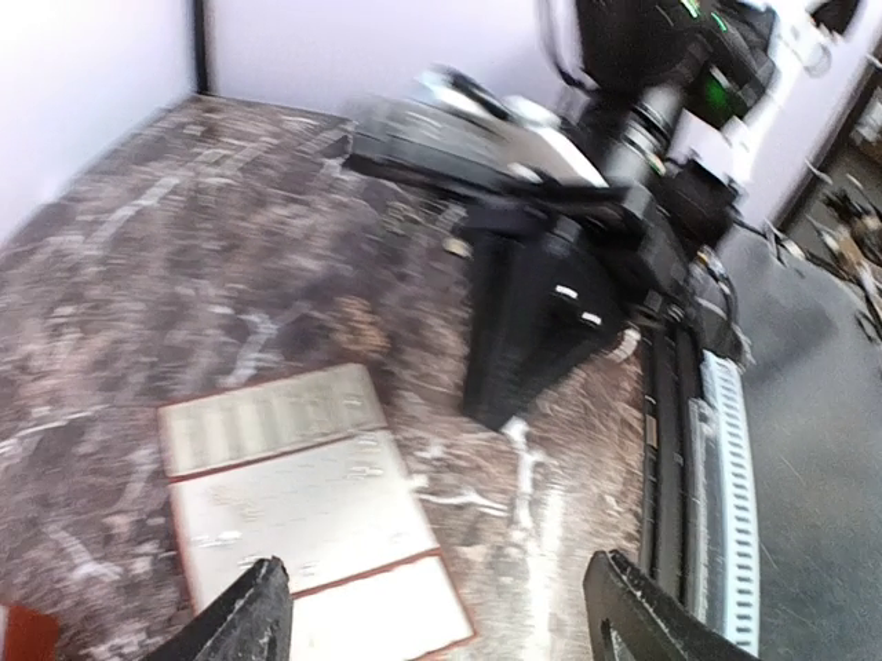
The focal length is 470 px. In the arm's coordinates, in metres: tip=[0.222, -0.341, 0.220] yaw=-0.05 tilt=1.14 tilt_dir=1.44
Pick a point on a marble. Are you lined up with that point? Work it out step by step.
Marble: pixel (215, 258)
Where the gripper would land if it went straight down: (383, 637)
Gap right in the picture ≈ -0.181 m
Gap up in the picture ≈ 0.312 m
Picture right, in the arm's axes = (cos(yaw), sin(yaw)) = (cos(-0.05), sin(-0.05)) = (0.999, -0.050)
Picture up, in the arm's axes = (-sin(yaw), cos(yaw)) = (0.050, 0.999)
Move = gap right * picture right + gap up * picture up = -0.181 * (0.999, -0.050) + 0.312 * (0.050, 0.999) = (-0.165, 0.321) m
Goal = tip + move = (0.222, -0.341) + (-0.165, 0.321) = (0.057, -0.020) m
Length of the move = sqrt((-0.165)^2 + 0.321^2) = 0.361 m
Lined up (within 0.02 m)? 0.361 >= 0.02, so no
